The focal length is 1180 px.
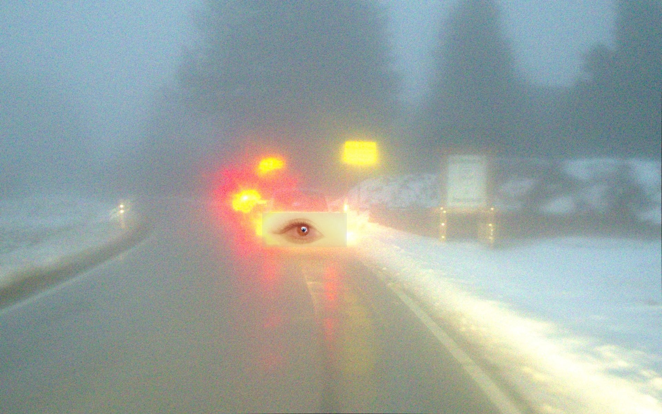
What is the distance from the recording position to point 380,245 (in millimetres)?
26120

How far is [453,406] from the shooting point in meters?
8.20

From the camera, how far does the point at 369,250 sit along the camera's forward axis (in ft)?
85.4

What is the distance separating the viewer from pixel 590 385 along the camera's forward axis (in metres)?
8.69

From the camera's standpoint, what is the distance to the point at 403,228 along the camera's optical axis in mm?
33875

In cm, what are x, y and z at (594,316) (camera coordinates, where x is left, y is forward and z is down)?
(-305, 1357, 130)

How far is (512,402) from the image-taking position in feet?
27.7

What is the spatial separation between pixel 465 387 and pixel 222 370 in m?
2.06

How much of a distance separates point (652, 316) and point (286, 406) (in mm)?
7603

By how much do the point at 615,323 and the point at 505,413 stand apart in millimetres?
5209

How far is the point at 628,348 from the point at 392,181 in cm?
2459

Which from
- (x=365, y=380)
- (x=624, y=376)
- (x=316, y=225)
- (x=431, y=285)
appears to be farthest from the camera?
(x=365, y=380)

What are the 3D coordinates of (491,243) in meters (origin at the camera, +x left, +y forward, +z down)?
(-3.87, 28.15, 0.96)

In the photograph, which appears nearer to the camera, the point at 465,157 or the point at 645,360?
the point at 645,360

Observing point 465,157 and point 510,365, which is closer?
point 510,365

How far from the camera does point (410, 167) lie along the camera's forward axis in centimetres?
3458

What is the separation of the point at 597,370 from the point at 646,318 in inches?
209

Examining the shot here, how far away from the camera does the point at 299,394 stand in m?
8.82

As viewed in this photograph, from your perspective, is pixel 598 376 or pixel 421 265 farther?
pixel 421 265

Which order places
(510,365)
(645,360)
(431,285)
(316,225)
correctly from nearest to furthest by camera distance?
(645,360), (510,365), (431,285), (316,225)

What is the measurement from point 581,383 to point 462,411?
1293 millimetres

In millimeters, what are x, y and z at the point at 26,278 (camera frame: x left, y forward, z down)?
(4806, 18765, 1194)

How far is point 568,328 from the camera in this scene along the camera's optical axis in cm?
1149
